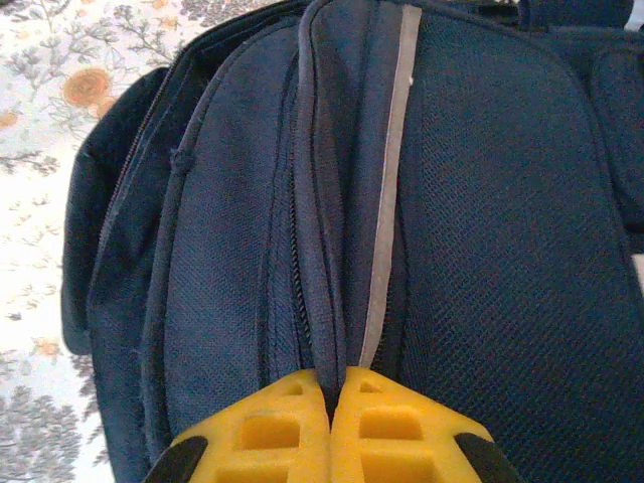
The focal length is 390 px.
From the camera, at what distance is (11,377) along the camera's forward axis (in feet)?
0.79

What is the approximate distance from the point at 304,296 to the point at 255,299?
0.079 feet

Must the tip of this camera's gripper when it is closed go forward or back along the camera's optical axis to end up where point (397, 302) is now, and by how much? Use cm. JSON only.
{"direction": "forward", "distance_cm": 2.6}

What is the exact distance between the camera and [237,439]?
0.07 meters

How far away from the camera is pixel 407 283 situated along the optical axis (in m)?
0.12

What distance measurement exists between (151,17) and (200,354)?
35.2 centimetres

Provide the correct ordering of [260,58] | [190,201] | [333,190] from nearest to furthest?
[333,190] → [190,201] → [260,58]

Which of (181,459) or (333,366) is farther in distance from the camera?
(333,366)

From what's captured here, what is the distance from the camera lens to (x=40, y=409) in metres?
0.23

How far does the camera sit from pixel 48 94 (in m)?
0.32

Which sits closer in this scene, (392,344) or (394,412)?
(394,412)

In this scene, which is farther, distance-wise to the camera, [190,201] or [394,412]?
[190,201]

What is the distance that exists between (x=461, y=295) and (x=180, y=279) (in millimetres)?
88

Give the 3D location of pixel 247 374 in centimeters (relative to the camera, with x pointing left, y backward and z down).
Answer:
(2.2, -10.9, 3.7)

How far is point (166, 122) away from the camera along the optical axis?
0.16m

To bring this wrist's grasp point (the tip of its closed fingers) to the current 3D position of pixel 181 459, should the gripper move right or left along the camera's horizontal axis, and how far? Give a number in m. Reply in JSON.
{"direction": "left", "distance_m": 0.022}

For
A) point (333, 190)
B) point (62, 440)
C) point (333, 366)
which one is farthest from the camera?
point (62, 440)

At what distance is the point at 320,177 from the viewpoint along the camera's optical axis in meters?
0.11

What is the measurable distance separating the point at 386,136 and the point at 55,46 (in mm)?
358

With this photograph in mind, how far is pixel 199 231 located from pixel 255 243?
20mm

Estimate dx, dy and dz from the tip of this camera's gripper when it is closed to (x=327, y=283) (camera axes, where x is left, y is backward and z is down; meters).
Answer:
(0.001, -0.002, -0.025)

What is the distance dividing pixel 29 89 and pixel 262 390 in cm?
37.7

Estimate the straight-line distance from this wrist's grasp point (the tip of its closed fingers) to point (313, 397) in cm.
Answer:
1.9

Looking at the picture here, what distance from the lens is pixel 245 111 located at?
0.496 ft

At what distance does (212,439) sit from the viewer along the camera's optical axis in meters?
0.06

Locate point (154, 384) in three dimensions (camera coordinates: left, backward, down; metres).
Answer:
(0.051, -0.117, 0.043)

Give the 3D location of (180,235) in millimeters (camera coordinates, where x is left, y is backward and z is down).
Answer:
(48, -130, -2)
